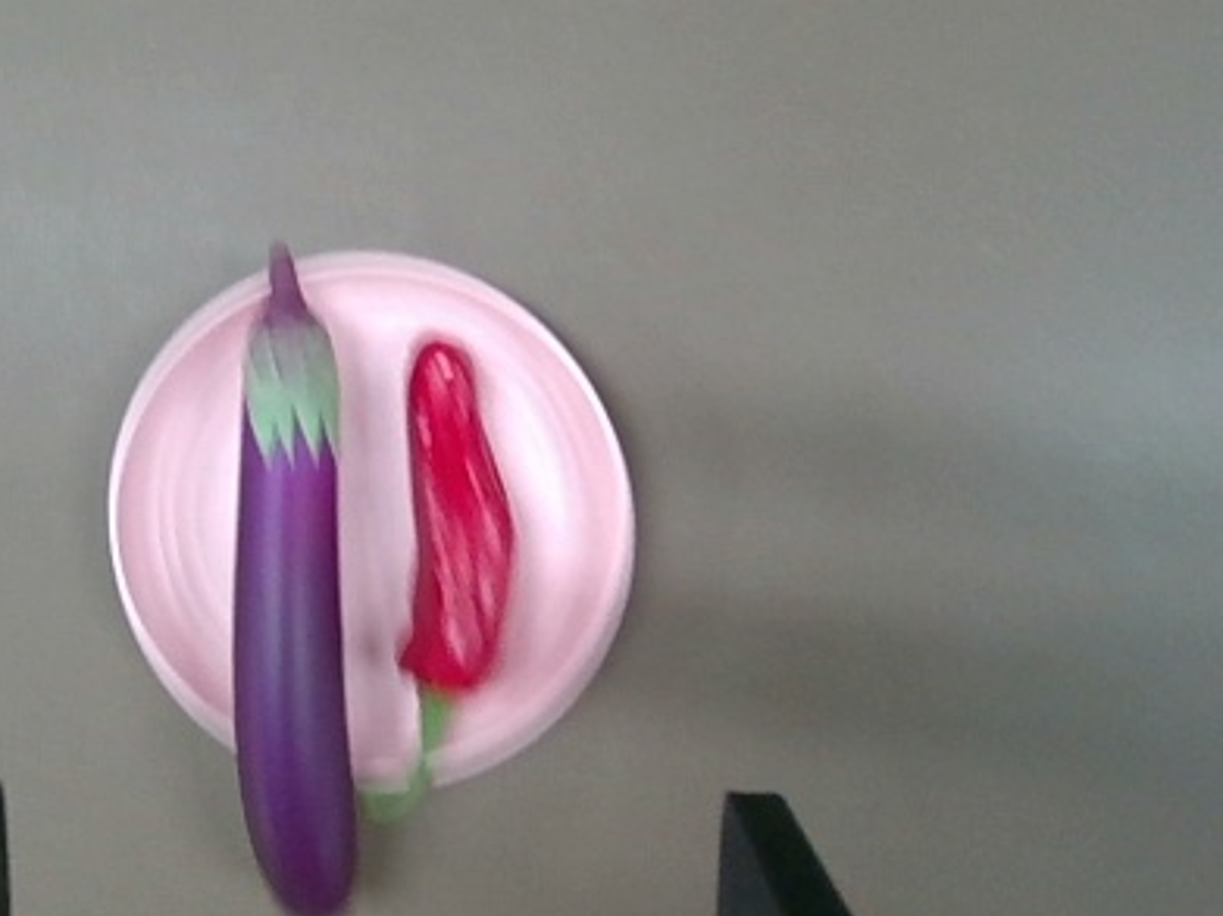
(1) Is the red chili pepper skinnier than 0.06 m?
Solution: Yes
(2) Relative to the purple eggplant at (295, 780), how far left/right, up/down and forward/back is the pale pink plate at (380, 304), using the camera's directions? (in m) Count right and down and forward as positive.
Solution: (0.028, -0.172, 0.038)
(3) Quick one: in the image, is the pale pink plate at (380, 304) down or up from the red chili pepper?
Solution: up
